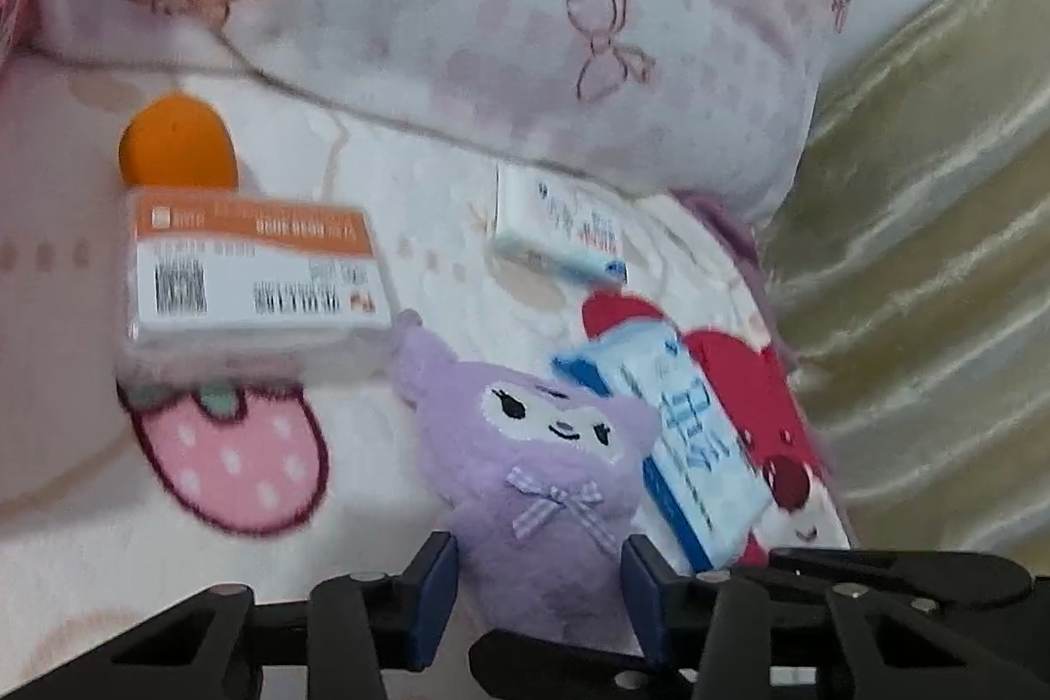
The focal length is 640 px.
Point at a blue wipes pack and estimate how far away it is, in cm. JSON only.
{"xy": [690, 438], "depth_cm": 29.0}
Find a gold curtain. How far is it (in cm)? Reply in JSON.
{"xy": [997, 216], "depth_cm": 58.5}
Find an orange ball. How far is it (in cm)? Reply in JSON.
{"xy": [177, 143], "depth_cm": 17.1}
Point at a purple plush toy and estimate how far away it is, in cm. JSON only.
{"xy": [540, 485], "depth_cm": 15.6}
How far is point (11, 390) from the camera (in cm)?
13.5
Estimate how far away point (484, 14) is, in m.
0.265
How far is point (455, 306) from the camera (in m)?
0.262
